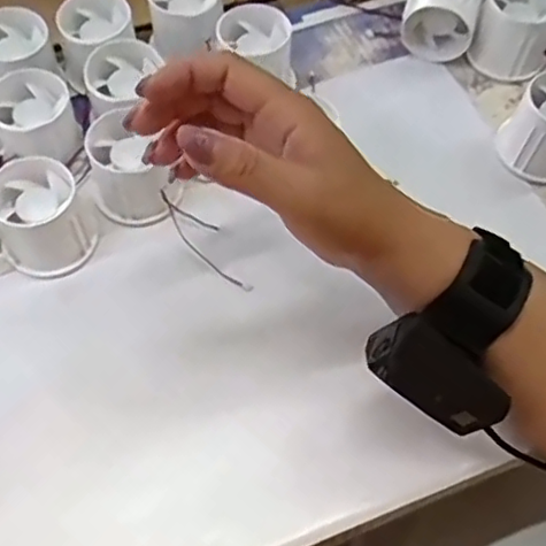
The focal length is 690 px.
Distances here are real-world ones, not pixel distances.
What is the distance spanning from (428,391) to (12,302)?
0.828 feet

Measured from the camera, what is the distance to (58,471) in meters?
0.383

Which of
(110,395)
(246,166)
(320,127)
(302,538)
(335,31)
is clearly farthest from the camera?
(335,31)

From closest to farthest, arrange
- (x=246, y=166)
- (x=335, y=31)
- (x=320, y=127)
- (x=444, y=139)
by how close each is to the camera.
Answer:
(x=246, y=166) → (x=320, y=127) → (x=444, y=139) → (x=335, y=31)

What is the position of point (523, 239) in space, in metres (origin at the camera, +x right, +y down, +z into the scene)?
(0.168, -0.022, 0.467)

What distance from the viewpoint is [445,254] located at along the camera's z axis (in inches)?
12.99

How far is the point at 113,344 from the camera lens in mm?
414

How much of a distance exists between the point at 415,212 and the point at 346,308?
92 mm

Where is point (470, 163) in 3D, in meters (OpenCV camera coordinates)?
(0.135, -0.074, 0.476)

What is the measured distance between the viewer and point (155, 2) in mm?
494

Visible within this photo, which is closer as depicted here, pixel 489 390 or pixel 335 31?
pixel 489 390

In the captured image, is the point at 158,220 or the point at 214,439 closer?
the point at 214,439

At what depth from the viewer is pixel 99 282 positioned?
0.427 metres

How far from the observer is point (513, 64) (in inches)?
19.85

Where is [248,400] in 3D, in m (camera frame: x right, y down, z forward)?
(-0.014, 0.075, 0.399)

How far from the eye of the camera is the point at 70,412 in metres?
0.398

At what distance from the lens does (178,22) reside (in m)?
0.484

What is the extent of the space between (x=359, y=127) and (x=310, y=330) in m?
0.181

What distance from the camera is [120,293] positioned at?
426 millimetres

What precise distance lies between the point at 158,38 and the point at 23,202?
16.8 centimetres

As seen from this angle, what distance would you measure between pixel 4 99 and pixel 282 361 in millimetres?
246

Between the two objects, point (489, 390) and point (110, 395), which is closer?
point (489, 390)

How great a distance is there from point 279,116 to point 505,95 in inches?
10.37
